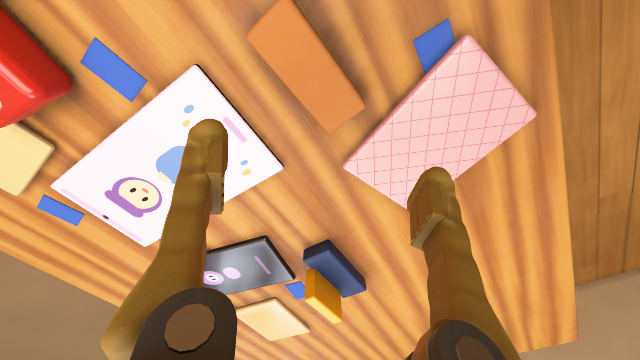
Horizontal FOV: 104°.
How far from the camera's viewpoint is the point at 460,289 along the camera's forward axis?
0.077m

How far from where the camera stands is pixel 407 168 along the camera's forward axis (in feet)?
1.007

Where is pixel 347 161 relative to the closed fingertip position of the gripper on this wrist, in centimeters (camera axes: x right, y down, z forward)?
(3.0, -1.5, 16.7)

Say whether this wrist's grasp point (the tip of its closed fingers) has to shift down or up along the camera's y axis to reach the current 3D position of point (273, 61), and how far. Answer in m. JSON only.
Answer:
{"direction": "up", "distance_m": 0.098}

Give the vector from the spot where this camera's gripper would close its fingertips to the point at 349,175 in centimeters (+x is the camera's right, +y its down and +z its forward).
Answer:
(3.6, 0.2, 19.2)

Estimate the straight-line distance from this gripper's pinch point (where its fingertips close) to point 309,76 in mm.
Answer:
131

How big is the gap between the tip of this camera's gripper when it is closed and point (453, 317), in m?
0.087

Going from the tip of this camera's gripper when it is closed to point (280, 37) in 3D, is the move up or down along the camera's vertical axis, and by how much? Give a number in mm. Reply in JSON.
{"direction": "up", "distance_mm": 114}

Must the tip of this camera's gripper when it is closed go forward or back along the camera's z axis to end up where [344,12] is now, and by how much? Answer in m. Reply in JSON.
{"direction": "forward", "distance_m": 0.089}

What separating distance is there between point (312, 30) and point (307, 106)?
65mm

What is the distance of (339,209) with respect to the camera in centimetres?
36.2

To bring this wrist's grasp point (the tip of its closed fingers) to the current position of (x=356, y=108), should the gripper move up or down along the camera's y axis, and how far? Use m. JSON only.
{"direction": "up", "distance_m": 0.063}

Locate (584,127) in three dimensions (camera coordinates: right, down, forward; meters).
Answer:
(1.095, -0.217, 1.039)

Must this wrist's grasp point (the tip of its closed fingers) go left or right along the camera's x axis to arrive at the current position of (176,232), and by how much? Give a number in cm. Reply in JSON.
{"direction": "left", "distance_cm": 4.3}

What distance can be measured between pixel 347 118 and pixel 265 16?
0.113 metres

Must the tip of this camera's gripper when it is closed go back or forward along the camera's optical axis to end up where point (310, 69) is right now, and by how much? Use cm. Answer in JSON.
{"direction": "forward", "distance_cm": 9.3}

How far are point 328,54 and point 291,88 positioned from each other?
0.045 meters

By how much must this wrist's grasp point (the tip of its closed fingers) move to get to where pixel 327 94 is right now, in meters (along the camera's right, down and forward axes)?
(0.004, -0.075, 0.106)

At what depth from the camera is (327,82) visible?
0.235 meters

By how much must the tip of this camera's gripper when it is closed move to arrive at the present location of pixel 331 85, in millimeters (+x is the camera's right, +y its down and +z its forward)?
(8, -81, 101)
